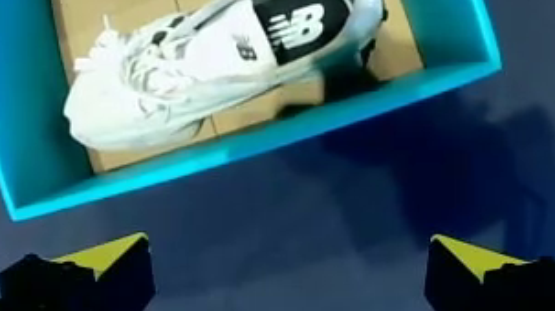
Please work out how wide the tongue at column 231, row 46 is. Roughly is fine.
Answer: ~2 in
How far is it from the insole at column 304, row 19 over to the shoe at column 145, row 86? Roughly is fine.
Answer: ~5 in
